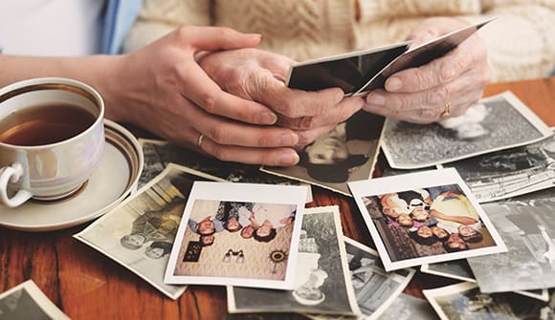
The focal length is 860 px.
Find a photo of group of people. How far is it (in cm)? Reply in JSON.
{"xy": [425, 219], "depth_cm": 59.1}
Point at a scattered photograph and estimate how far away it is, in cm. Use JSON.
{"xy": [204, 165], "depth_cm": 64.6}
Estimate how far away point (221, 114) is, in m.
0.633
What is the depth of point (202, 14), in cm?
84.2
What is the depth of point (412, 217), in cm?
59.3
